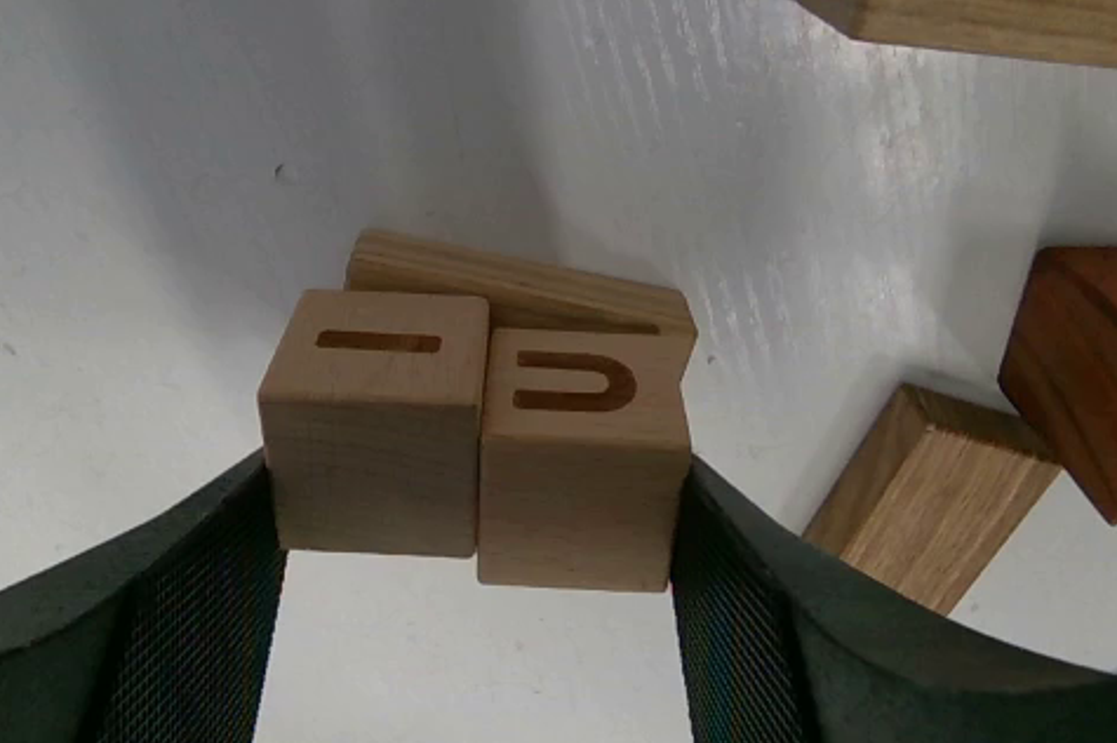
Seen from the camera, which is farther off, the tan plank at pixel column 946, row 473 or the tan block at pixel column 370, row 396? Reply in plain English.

Of the two, the tan plank at pixel column 946, row 473 and the tan block at pixel column 370, row 396, the farther is the tan plank.

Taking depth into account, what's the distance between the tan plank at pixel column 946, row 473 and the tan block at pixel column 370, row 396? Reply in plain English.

From the tan plank at pixel column 946, row 473 to the tan block at pixel column 370, row 396 it is 4.3 inches.

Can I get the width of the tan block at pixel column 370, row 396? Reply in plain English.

The estimated width of the tan block at pixel column 370, row 396 is 1.2 inches.

